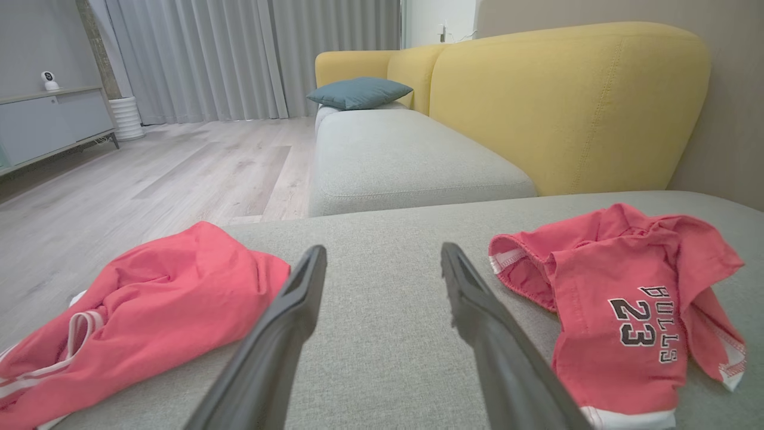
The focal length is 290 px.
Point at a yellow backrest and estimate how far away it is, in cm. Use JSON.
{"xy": [576, 97], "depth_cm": 63.5}
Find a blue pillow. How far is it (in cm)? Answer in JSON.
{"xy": [362, 93], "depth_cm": 163.4}
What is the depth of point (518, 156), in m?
0.846
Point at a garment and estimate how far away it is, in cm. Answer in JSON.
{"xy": [176, 299], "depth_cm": 23.7}
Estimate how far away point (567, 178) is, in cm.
69.5
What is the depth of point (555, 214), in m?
0.456
